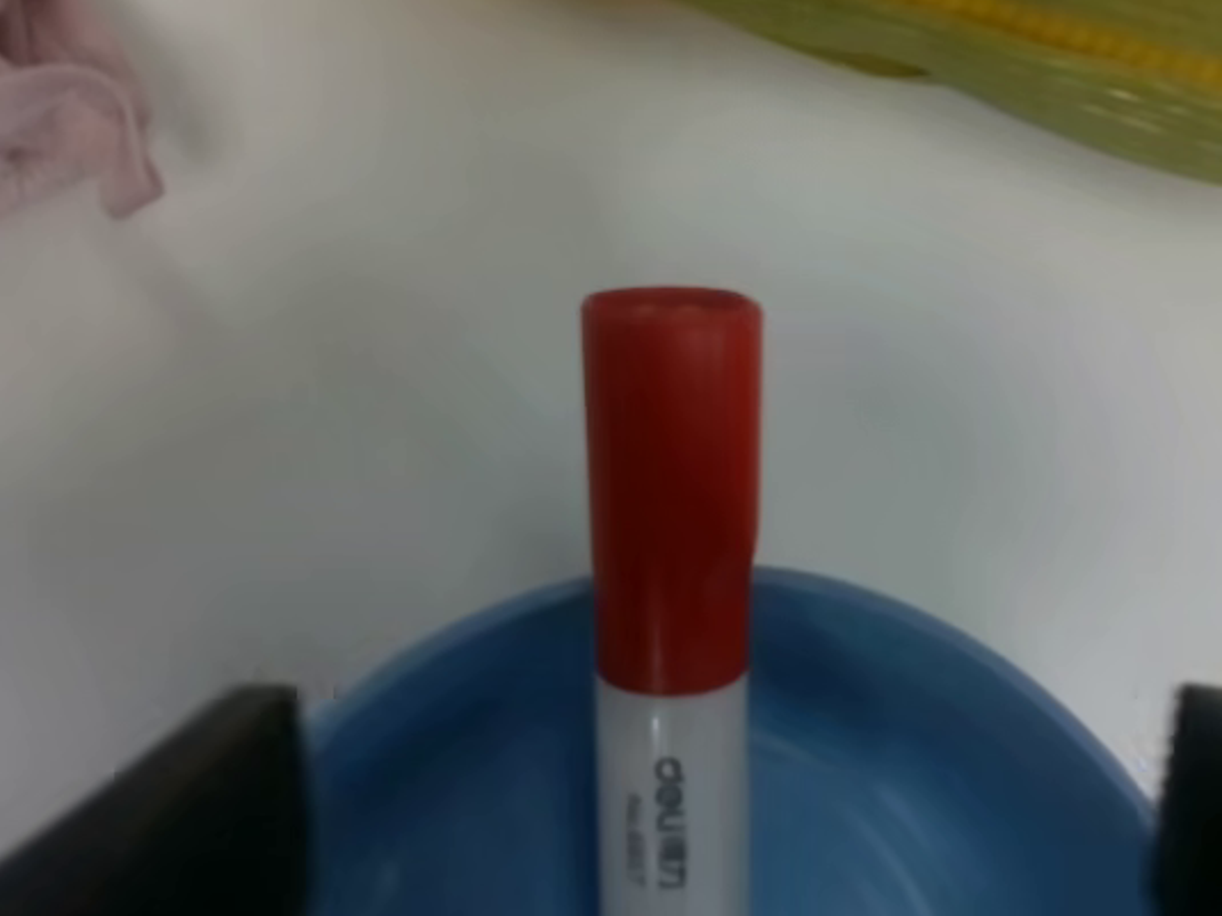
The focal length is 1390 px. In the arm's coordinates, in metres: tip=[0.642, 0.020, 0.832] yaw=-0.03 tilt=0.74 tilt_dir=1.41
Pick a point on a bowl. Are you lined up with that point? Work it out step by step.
Bowl: at (955, 841)
Where the gripper would land if lowered vertically: (625, 848)
Offset right in the picture ≈ 0.043 m
Offset up in the picture ≈ 0.000 m
Picture right, in the arm's axes = (cos(yaw), sin(yaw)) = (cos(-0.03), sin(-0.03)) = (1.000, -0.030)
Picture up, in the arm's axes = (-sin(yaw), cos(yaw)) = (0.030, 1.000)
Move = offset right * picture right + offset up * picture up = 0.043 * (1.000, -0.030) + 0.000 * (0.030, 1.000) = (0.043, -0.001) m
Goal = tip + move = (0.642, 0.020) + (0.043, -0.001) = (0.685, 0.019) m
Length of the move = sqrt(0.043^2 + (-0.001)^2) = 0.043 m
Lined up (within 0.02 m)? 0.043 >= 0.02, so no
